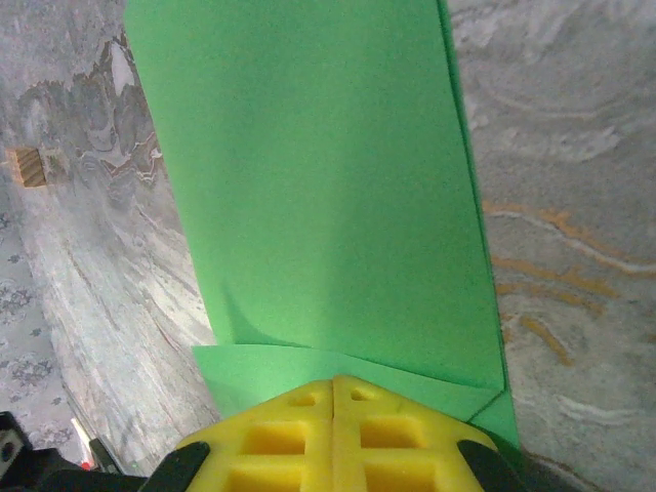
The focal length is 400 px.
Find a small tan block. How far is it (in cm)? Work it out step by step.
Pixel: (26, 161)
Endpoints: (22, 148), (30, 187)
Apparent size = √((30 − 22)² + (187 − 148)²) = 40 px
Real size ≈ 3.0 cm
Distance = focal length × real size ÷ apparent size = 400 × 3.0 ÷ 40 = 30.0 cm
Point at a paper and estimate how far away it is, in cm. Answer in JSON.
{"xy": [309, 118], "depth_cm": 8.0}
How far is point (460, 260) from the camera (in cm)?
6.3
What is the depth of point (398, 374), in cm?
7.9
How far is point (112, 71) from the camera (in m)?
0.154
